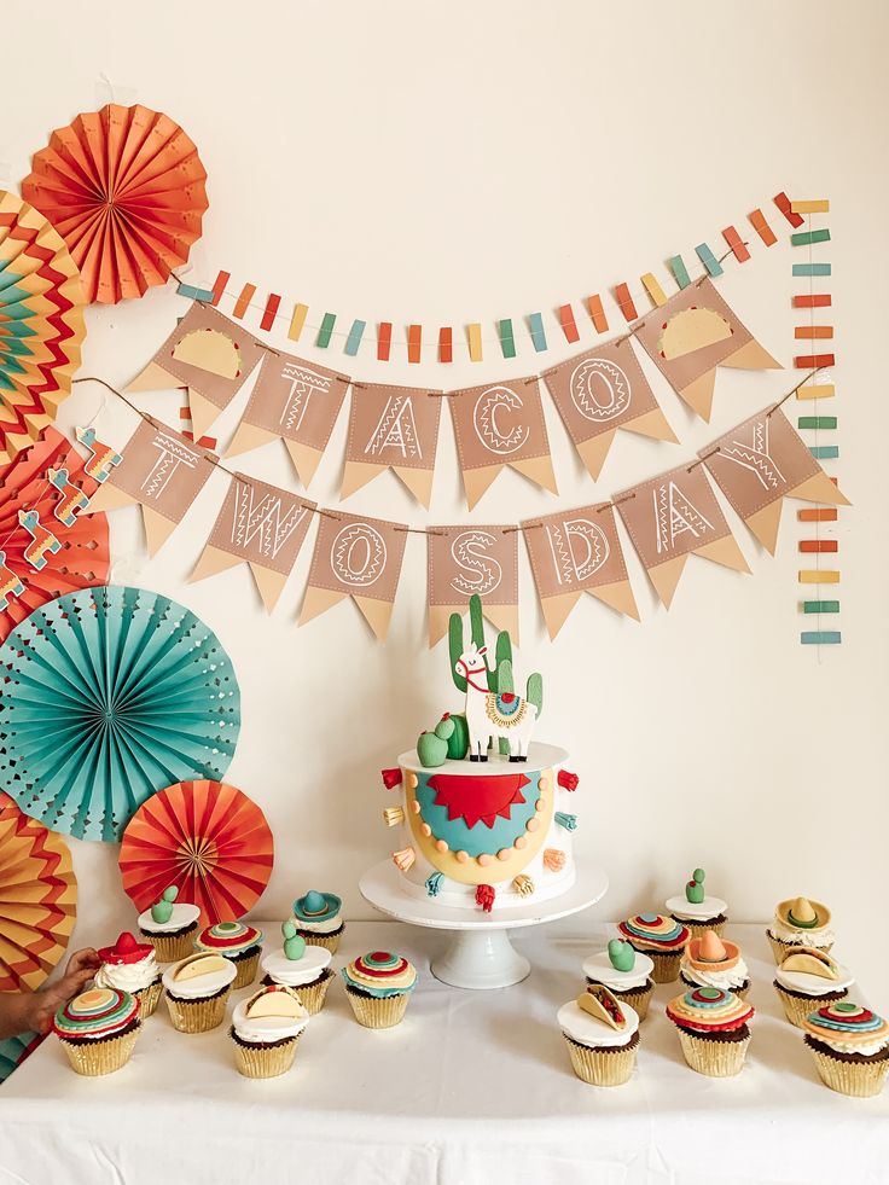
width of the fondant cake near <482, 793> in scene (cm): 17
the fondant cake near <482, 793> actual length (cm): 28
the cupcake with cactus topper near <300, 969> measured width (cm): 7
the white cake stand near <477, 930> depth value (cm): 130
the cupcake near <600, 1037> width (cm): 6
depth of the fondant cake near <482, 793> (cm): 123
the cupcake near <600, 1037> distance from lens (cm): 112
